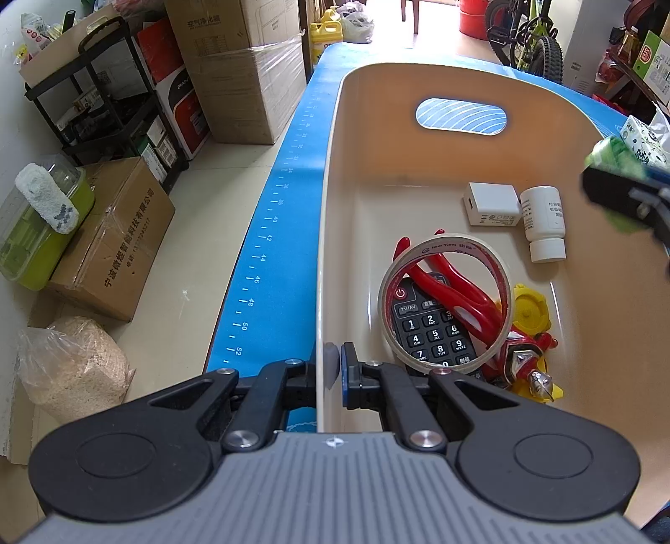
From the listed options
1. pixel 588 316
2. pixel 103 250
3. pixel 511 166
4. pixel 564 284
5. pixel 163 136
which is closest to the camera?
pixel 588 316

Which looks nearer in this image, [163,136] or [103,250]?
[103,250]

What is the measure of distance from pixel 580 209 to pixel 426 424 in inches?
9.29

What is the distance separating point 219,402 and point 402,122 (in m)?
0.23

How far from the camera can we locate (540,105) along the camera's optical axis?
188 millimetres

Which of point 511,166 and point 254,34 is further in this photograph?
point 254,34

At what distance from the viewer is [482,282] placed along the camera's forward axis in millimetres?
229

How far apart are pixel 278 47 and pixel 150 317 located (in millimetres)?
872

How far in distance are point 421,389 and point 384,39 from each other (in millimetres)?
1928

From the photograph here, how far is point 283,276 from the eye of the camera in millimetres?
237

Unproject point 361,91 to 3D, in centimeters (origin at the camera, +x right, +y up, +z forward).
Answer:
(1.8, 13.0, 19.4)

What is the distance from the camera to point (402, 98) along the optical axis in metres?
0.21

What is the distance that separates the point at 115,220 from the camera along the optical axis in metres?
0.61

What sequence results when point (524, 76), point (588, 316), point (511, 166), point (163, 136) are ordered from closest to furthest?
1. point (588, 316)
2. point (511, 166)
3. point (524, 76)
4. point (163, 136)

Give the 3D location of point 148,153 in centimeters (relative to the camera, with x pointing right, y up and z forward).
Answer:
(-55.7, 36.1, 75.9)

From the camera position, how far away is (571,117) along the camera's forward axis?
17.5cm

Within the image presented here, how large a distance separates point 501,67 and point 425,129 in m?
0.37

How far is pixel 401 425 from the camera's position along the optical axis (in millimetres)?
62

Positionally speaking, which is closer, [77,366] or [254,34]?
[77,366]

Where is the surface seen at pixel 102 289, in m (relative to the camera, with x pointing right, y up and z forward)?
(-0.549, -0.035, 0.585)

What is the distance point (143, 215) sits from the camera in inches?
28.10

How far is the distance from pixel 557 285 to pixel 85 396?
85.7cm

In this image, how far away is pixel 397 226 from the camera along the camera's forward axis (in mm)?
256
